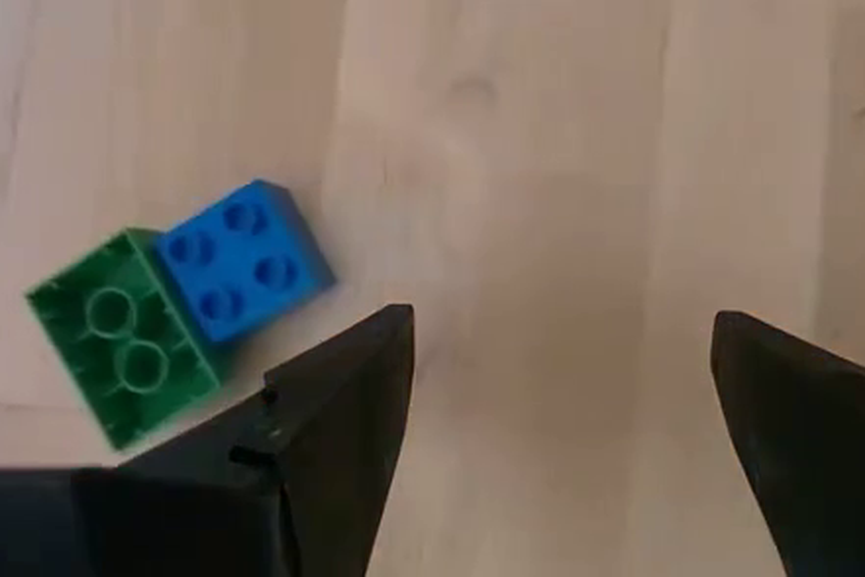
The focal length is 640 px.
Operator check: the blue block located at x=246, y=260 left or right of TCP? Looks like left.
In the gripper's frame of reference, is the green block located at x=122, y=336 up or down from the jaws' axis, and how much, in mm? Move the gripper 24 millimeters down.
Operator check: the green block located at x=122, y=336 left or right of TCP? Looks like left.
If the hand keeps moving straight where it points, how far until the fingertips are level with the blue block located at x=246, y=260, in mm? It's 50 millimeters.
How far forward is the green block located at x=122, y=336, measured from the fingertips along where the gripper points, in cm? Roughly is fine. Looks like 4 centimeters.
